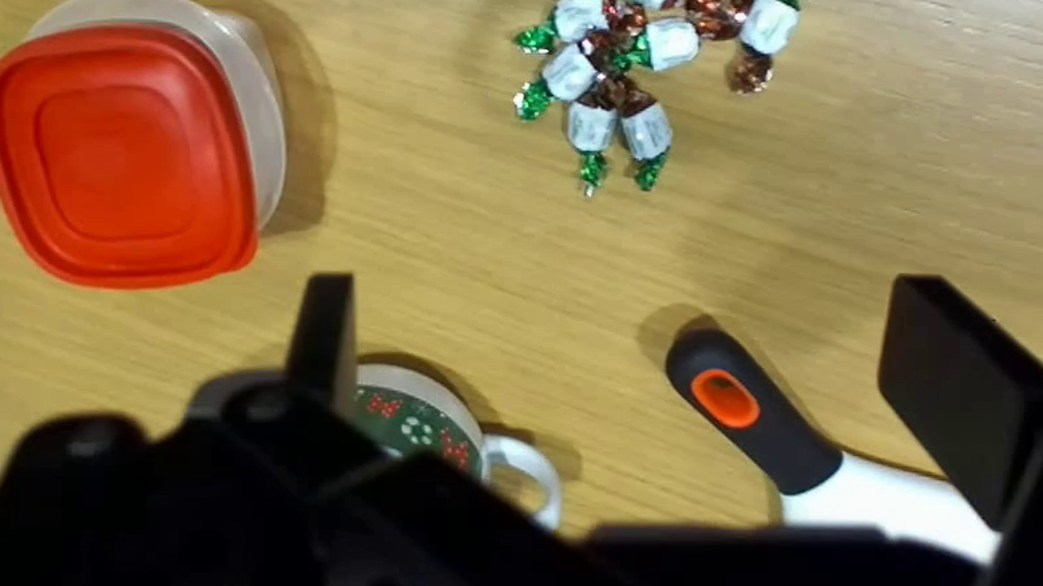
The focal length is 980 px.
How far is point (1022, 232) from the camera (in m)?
0.44
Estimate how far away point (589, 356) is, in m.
0.50
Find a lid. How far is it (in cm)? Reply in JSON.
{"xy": [122, 150], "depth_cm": 41.3}
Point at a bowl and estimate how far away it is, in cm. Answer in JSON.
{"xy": [257, 96], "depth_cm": 40.7}
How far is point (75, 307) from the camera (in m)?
0.55
